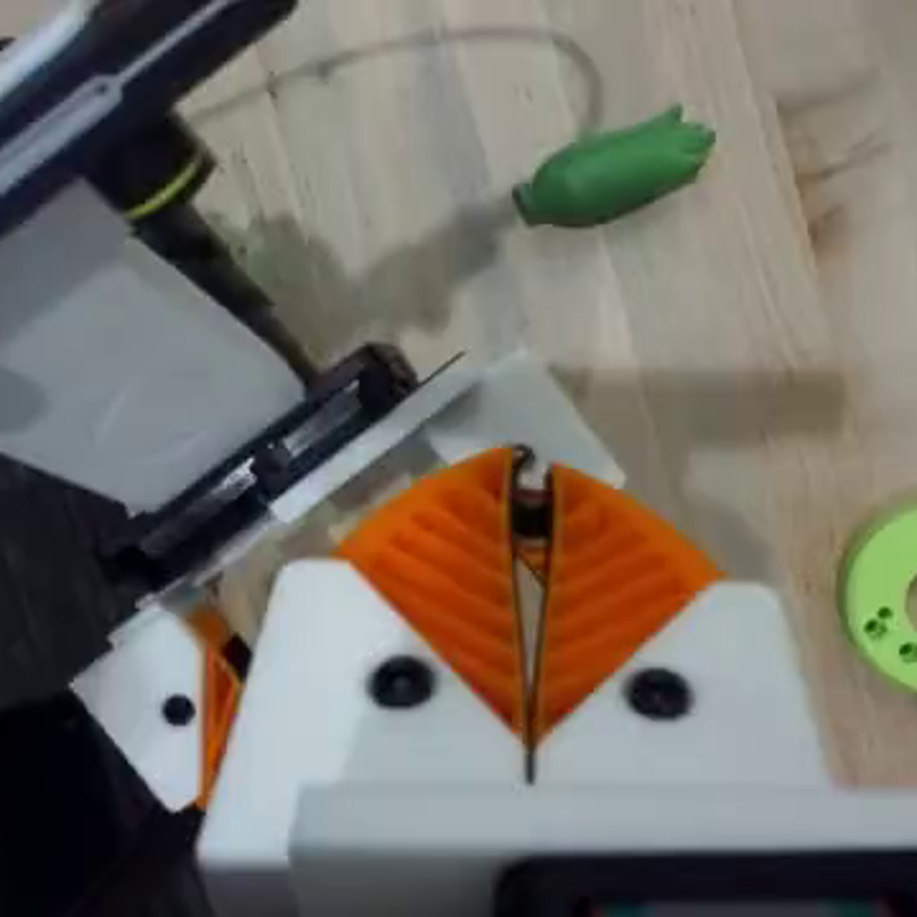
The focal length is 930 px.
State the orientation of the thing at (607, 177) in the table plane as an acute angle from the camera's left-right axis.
25 deg
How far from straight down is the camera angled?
9 deg
